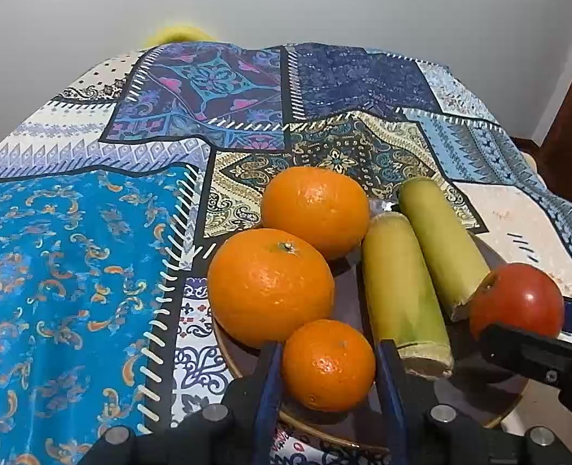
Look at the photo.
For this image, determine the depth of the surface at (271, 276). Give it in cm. Close to 14.5 cm.
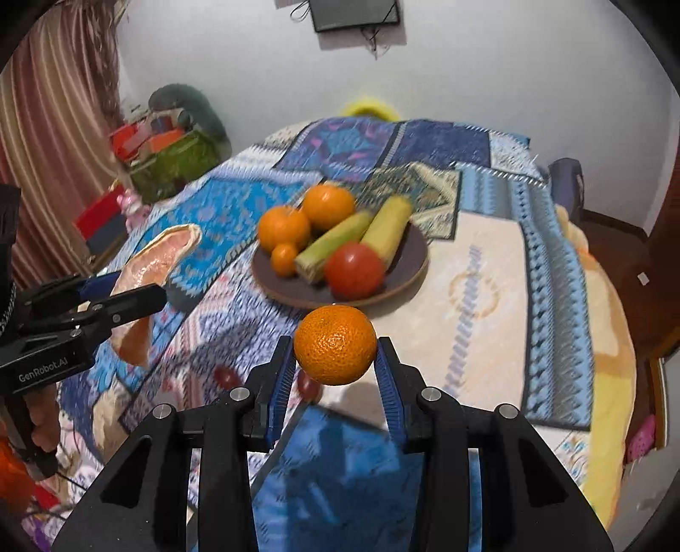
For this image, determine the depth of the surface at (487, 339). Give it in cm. Close to 19.9 cm.
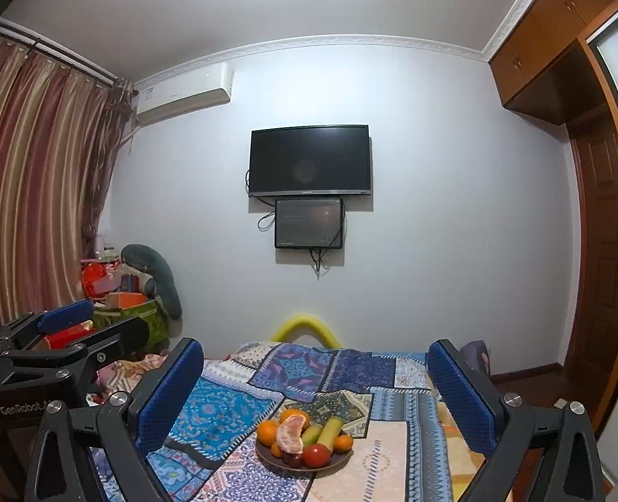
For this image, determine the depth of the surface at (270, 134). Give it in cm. Close to 155.9 cm.
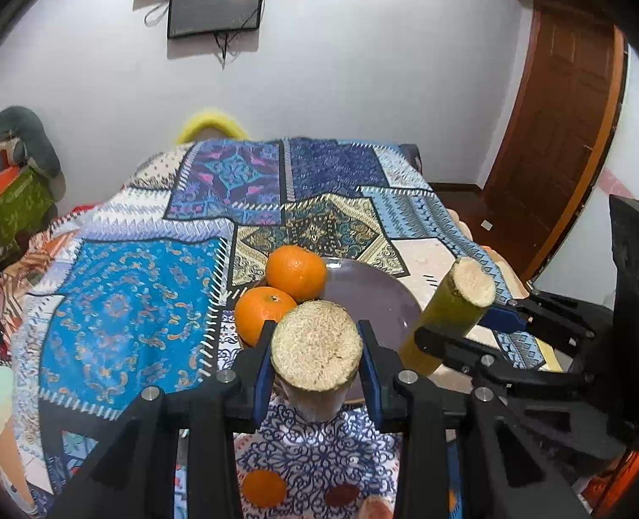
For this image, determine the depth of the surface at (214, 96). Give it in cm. Close to 94.6 cm.
